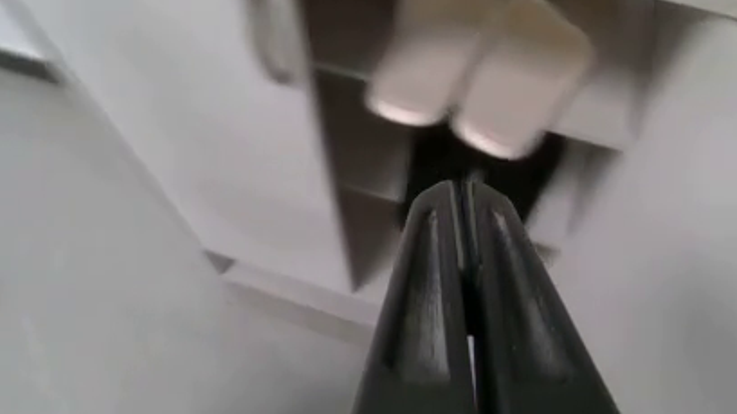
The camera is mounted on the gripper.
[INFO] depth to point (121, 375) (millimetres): 1012
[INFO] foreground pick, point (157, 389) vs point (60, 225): point (157, 389)
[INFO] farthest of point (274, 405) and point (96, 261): point (96, 261)
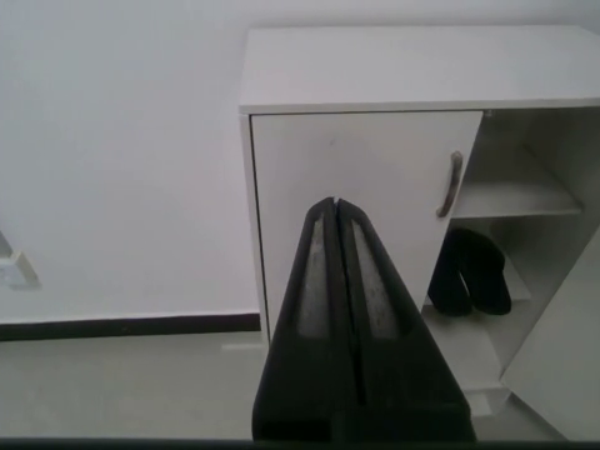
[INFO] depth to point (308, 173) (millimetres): 434
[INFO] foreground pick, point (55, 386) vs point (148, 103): point (148, 103)
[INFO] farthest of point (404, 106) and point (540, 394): point (540, 394)
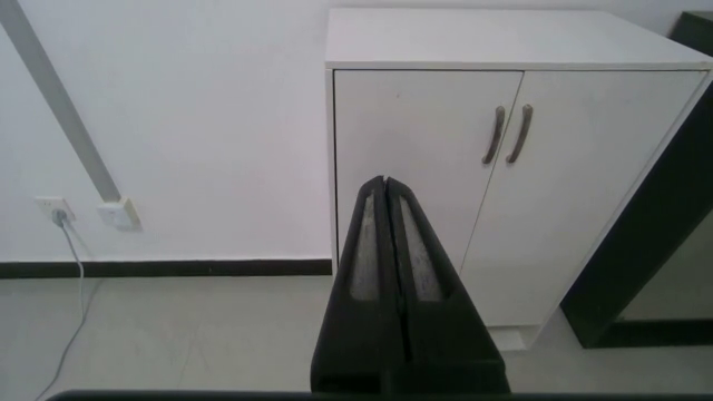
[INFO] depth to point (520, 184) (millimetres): 564
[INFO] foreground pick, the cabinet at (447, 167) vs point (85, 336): cabinet at (447, 167)
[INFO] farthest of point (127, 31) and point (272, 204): point (272, 204)
